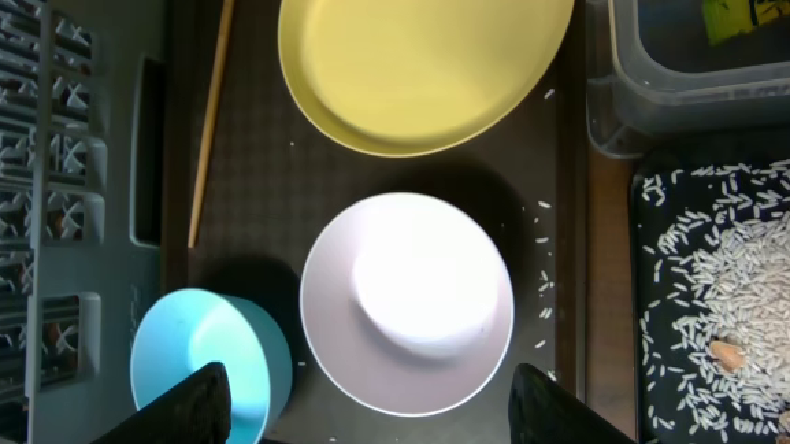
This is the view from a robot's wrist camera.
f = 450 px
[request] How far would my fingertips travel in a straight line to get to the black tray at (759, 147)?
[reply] 9.4 in
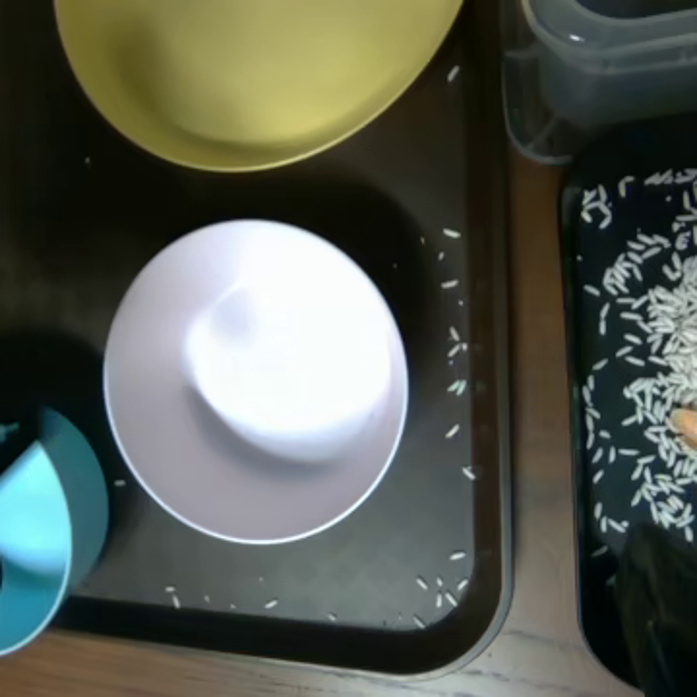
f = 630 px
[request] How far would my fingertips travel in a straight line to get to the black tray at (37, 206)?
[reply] 10.7 in
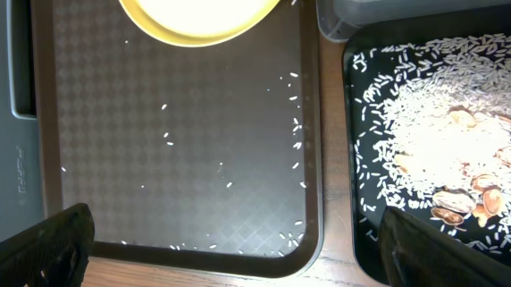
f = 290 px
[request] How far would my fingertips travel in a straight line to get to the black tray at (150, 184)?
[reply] 8.7 in
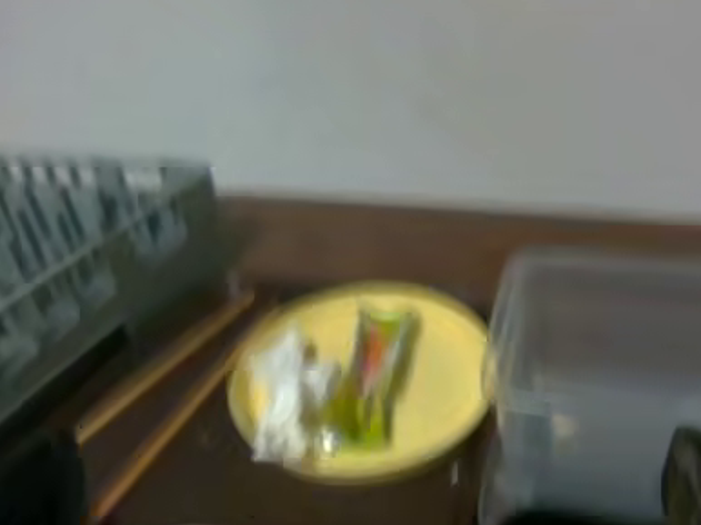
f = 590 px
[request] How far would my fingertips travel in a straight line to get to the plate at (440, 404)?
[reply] 11.8 in
